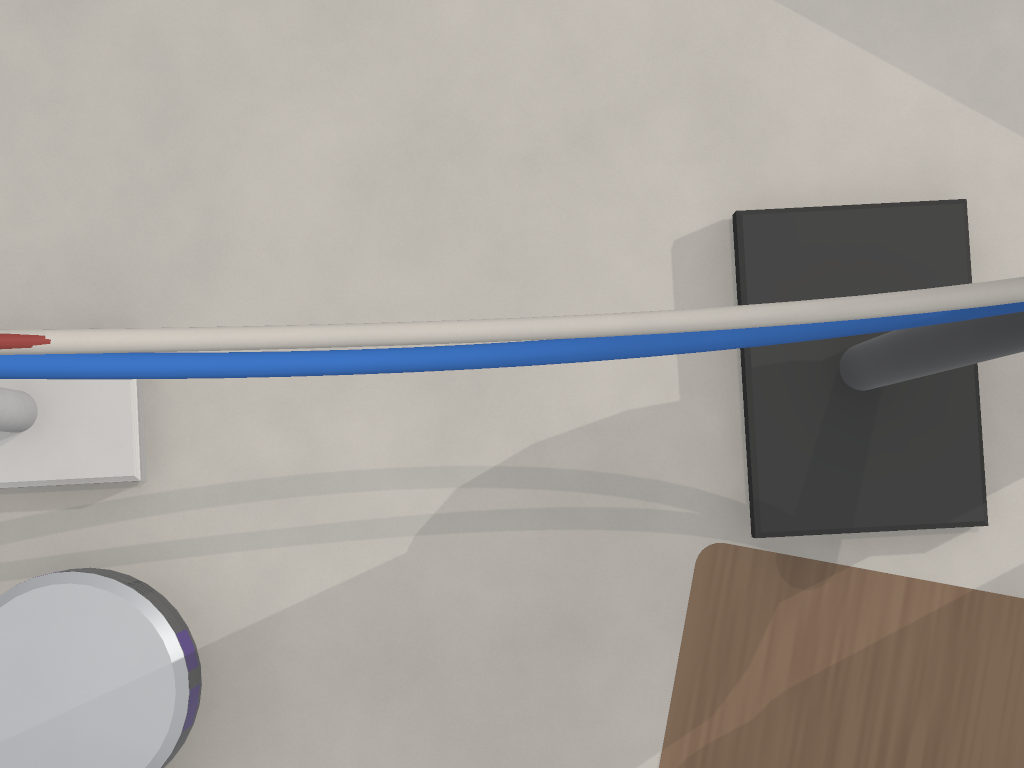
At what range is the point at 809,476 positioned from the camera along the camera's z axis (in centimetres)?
65.4

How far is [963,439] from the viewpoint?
65.5 centimetres

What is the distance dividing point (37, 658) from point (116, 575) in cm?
4.1

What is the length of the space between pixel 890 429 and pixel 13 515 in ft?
1.079

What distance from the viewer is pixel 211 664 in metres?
0.665

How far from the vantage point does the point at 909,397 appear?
2.152 ft

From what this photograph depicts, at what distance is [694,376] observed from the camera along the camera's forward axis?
0.671 m

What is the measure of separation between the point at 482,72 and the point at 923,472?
22.3 cm

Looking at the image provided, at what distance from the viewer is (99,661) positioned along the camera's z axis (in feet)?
2.067

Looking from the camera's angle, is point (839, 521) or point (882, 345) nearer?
point (882, 345)

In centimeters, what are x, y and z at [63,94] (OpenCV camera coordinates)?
(-17.1, -11.0, 67.6)

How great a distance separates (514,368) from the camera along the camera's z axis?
67.1cm

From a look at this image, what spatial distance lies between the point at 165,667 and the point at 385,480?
106 millimetres

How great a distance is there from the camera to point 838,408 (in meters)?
0.656

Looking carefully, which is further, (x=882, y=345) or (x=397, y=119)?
(x=397, y=119)

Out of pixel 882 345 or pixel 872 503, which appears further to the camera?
pixel 872 503

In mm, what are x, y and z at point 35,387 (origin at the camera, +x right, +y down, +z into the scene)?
(-176, 1, 655)

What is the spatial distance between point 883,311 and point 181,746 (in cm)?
36.5

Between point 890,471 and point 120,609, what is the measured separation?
0.284 metres

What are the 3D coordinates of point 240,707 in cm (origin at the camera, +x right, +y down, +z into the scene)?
(-10.1, 12.1, 66.4)

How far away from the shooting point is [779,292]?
65.8 centimetres
